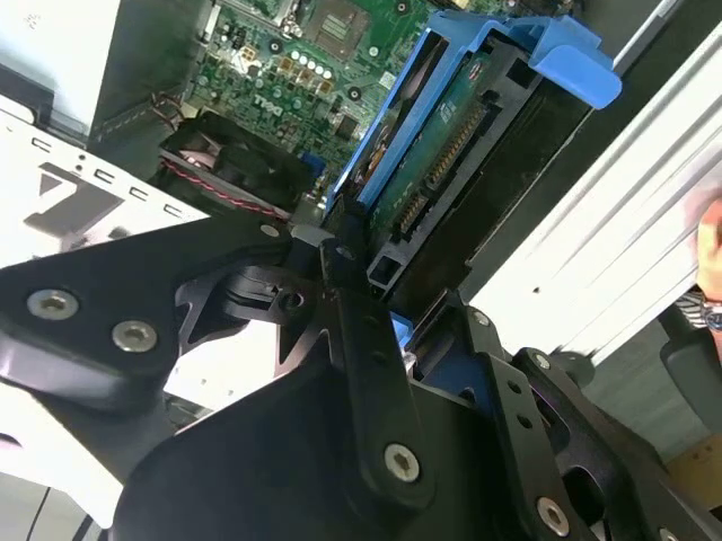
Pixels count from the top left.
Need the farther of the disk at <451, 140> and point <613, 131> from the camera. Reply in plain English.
Point <613, 131> is further away.
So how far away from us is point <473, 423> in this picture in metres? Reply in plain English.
Roughly 0.091 m.
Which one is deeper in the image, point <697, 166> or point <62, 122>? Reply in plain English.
I'd go with point <697, 166>.
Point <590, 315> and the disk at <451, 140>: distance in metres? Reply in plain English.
It's about 0.473 m.
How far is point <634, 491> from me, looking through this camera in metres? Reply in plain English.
About 0.087 m.
